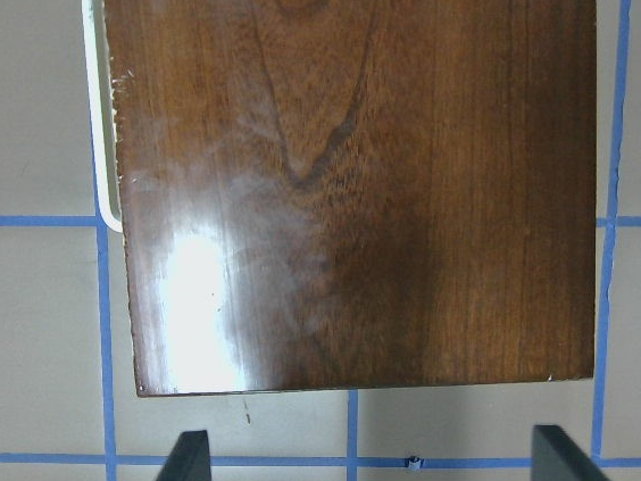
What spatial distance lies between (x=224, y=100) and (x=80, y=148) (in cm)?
28.0

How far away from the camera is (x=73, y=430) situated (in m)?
0.526

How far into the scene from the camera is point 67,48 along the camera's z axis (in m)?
0.494

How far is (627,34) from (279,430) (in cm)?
49.7

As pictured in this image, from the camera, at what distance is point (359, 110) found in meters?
0.283

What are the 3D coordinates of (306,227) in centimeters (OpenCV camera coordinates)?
(-0.8, -0.7, 28.9)

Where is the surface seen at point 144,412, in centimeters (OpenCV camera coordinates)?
(-17.4, 17.1, 52.2)

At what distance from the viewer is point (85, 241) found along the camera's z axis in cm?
50.9

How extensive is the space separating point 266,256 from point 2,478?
0.445 m

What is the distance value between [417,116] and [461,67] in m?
0.034

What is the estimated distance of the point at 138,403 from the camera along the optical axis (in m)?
0.522

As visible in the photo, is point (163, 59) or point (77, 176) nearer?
point (163, 59)

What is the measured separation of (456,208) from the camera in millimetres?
287

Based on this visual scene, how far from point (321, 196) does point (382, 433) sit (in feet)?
1.056

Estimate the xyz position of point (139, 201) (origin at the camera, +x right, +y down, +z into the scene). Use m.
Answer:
(-0.098, -0.021, 0.287)

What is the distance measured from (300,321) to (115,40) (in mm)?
180

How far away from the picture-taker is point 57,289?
0.514 metres

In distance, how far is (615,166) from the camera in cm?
49.1

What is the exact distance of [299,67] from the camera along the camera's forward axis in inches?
11.10

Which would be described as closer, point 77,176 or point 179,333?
point 179,333

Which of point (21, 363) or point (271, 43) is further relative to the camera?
point (21, 363)
